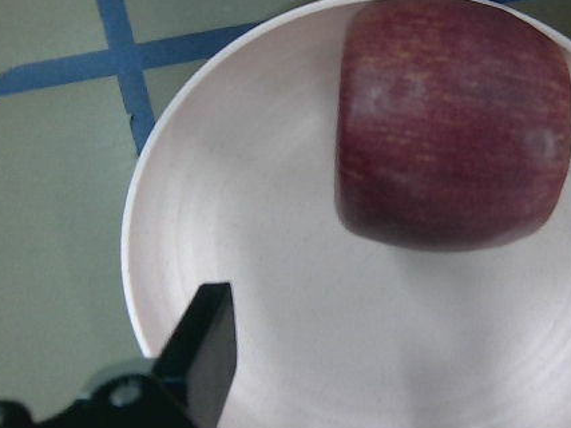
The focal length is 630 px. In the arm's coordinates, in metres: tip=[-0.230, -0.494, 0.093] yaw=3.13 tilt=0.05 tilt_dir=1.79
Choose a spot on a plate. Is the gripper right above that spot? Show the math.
Plate: at (338, 363)
Spot straight below the gripper: (416, 259)
Offset right in the picture ≈ -0.029 m
Offset up in the picture ≈ -0.073 m
Picture right, in the arm's axes = (cos(yaw), sin(yaw)) = (cos(3.13), sin(3.13)) = (-1.000, 0.012)
Picture up, in the arm's axes = (-sin(yaw), cos(yaw)) = (-0.012, -1.000)
Move = offset right × picture right + offset up × picture up = -0.029 × (-1.000, 0.012) + (-0.073) × (-0.012, -1.000) = (0.030, 0.073) m
Goal = tip + move = (-0.230, -0.494) + (0.030, 0.073) = (-0.200, -0.421) m
Length of the move = √(0.030² + 0.073²) = 0.079 m
Lined up (within 0.02 m)? 0.079 ≥ 0.02, so no
